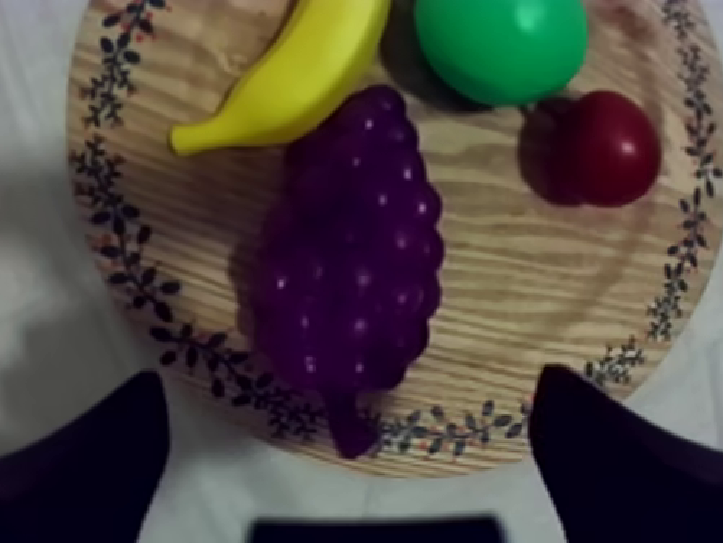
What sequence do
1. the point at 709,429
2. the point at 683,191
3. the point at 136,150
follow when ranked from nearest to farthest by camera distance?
the point at 136,150 < the point at 683,191 < the point at 709,429

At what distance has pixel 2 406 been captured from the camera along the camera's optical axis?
218 millimetres

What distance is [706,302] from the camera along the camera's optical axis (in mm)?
271

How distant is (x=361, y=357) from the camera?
188 mm

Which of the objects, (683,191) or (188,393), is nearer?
(188,393)

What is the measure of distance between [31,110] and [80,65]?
33 mm

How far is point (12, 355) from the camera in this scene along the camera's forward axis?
217mm

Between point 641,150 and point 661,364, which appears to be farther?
point 661,364

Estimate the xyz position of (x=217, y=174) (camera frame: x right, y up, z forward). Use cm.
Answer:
(-5.8, 4.0, 21.9)

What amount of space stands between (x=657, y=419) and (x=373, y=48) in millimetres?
244

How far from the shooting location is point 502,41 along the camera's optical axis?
18.0 centimetres

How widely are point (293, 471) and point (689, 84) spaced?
0.919 ft

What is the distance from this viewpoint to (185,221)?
8.54 inches

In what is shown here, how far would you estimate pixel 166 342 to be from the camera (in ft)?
0.71

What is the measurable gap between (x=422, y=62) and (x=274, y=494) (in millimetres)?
206

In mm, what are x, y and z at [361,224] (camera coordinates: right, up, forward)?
(0, 15, 184)

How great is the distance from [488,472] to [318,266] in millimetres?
151

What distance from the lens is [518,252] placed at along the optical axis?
0.811ft

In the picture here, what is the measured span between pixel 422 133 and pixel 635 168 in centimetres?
9.2

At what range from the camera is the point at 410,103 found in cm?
23.2

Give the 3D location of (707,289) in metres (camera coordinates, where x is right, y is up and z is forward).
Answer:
(0.195, -0.010, 0.270)

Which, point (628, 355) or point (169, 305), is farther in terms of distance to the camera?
point (628, 355)

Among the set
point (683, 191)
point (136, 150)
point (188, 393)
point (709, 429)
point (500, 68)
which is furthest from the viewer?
point (709, 429)
